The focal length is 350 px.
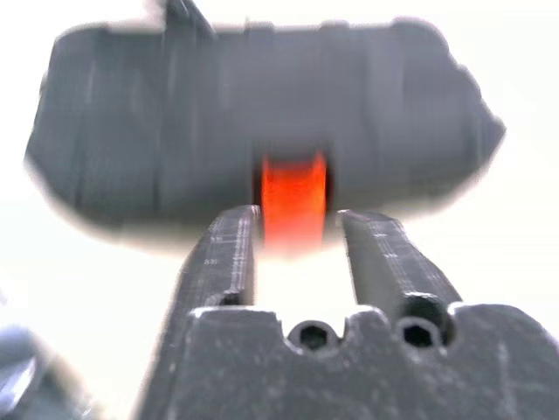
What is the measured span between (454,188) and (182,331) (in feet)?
0.445

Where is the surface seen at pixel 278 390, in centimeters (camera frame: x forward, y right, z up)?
(4.9, 0.0, -2.6)

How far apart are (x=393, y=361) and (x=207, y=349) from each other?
0.029 m

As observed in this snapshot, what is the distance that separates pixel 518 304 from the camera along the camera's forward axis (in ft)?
0.540

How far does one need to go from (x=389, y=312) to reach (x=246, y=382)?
3.2 cm

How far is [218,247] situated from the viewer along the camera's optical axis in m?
0.076

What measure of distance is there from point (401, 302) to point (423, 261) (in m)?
0.012

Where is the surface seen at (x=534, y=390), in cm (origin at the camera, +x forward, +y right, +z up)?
(4.8, 3.6, -2.5)

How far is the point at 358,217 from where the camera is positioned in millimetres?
94

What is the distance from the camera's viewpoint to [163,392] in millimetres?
50

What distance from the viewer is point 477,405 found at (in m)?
0.046

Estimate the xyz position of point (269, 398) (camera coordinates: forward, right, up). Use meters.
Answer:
(0.048, -0.001, -0.026)

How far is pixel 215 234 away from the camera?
3.26 inches

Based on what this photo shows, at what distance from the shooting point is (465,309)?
59 mm

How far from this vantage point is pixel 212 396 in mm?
48

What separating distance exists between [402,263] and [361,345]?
2.2cm

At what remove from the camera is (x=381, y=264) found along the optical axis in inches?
2.83

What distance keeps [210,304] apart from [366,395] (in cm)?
3.1
